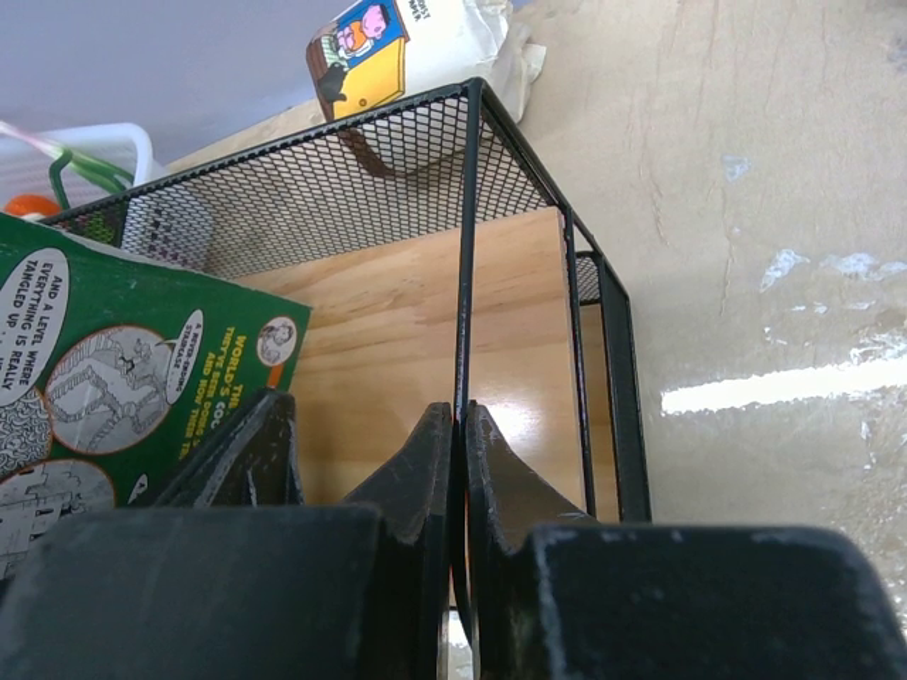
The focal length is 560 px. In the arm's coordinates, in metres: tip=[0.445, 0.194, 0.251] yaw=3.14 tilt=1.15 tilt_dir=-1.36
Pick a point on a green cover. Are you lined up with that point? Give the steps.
Green cover: at (131, 353)
Going straight down, the gripper lands at: (539, 432)
Offset right in the image ≈ -0.114 m
Offset up in the image ≈ 0.025 m
Image right, in the arm's axes = (cos(yaw), sin(yaw)) = (cos(3.14), sin(3.14)) = (-1.000, 0.002)
Image up, in the arm's axes = (-sin(yaw), cos(yaw)) = (-0.002, -1.000)
Move = offset right * image right + offset up * image up = -0.114 * (-1.000, 0.002) + 0.025 * (-0.002, -1.000) = (0.114, -0.025) m
Target = tip + move = (0.445, 0.194) + (0.114, -0.025) = (0.559, 0.169) m
Length of the move = sqrt(0.114^2 + (-0.025)^2) = 0.117 m
Lined up (within 0.02 m)? 0.117 >= 0.02, so no
